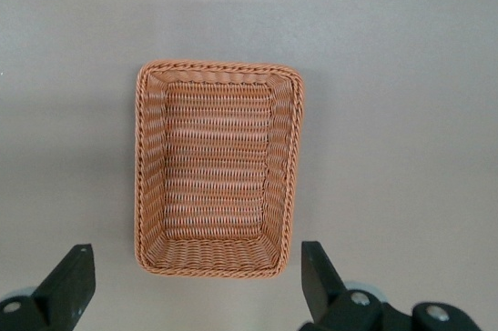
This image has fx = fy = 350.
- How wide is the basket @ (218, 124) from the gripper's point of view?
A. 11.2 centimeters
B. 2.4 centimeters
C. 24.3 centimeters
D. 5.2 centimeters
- C
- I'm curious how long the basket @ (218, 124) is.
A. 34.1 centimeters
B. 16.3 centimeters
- A
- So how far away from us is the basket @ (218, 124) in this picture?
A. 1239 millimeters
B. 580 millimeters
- B
